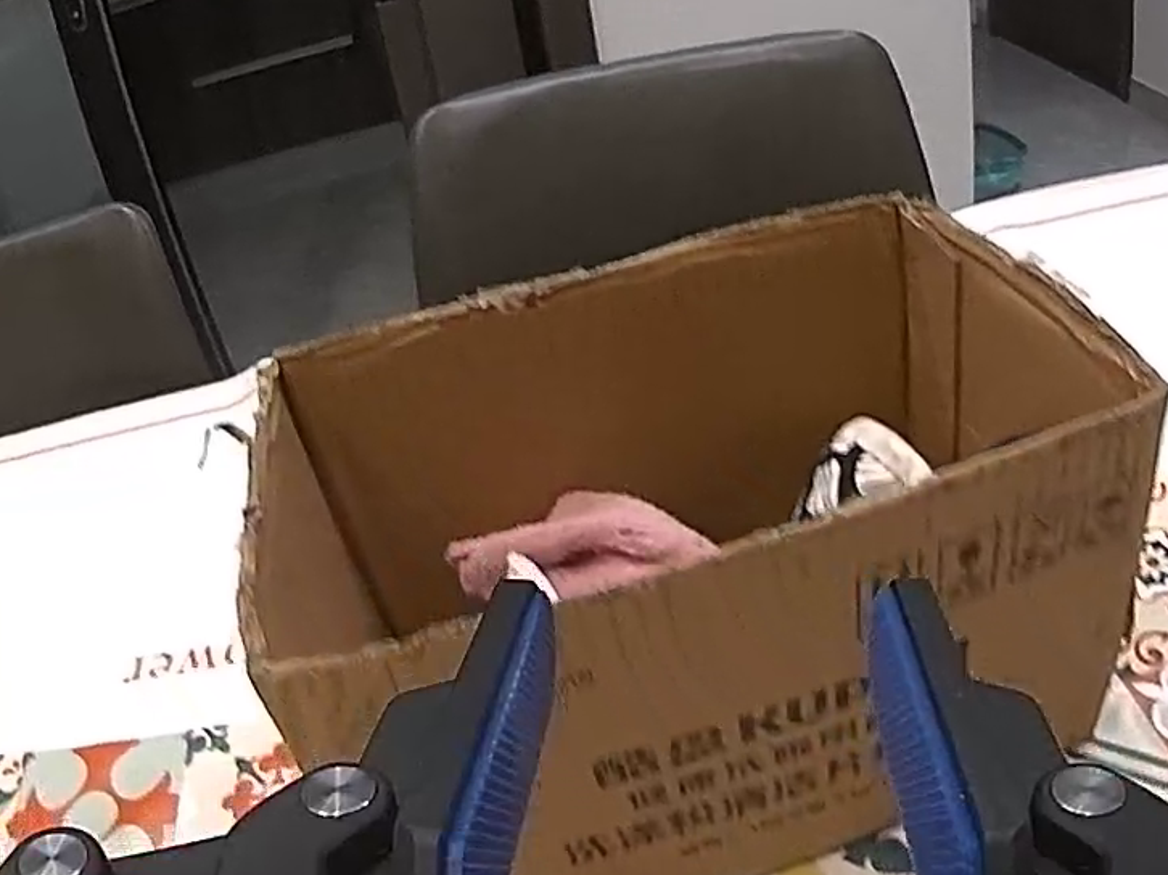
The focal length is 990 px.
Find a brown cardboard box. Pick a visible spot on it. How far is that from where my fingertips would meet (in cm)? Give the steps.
Where the fingertips would meet: pixel (709, 613), depth ≈ 13.1 cm
Brown cardboard box: pixel (690, 375), depth ≈ 35.3 cm
Forward = object depth - fingertip depth = 35.3 - 13.1 = 22.2 cm
Right of the fingertips ≈ -0.7 cm
Down from the fingertips ≈ -2.8 cm
Straight-line distance = sqrt(forward^2 + right^2 + down^2) = sqrt(22.2^2 + (-0.7)^2 + (-2.8)^2) = 22.4 cm
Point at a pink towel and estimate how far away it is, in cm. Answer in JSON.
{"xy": [602, 542], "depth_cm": 31.7}
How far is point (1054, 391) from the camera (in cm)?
28.6
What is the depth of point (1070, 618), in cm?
25.9
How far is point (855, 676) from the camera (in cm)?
23.9
